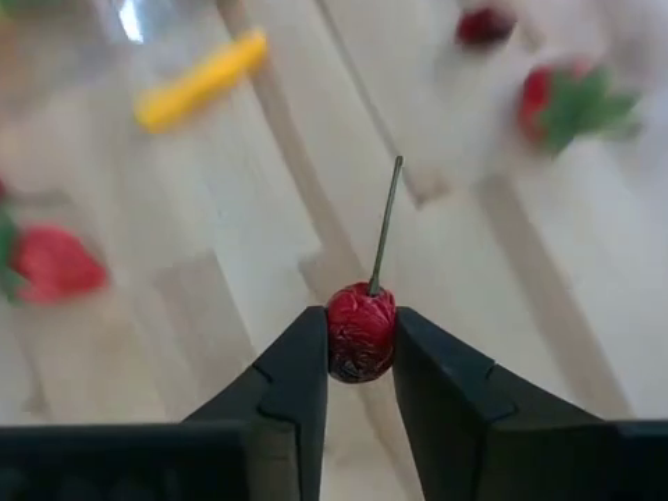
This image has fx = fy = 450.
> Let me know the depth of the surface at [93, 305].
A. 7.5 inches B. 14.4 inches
A
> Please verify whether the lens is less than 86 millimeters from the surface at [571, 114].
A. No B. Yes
A
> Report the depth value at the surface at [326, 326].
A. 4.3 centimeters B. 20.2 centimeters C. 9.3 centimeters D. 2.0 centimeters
C
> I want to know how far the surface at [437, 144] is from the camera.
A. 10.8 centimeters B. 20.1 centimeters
B
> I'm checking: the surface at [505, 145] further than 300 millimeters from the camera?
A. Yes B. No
B
